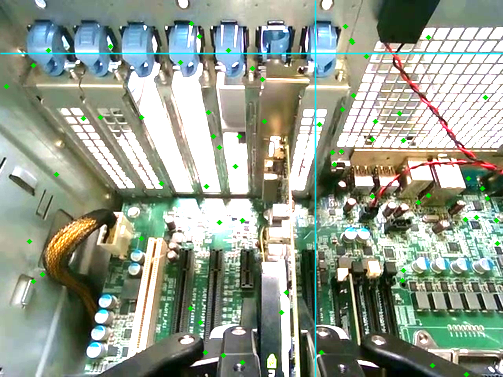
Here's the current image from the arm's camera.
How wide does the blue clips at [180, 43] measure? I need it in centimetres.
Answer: I'd say 1.2 centimetres.
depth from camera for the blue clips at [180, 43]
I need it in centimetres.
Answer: It's about 13.1 centimetres away.
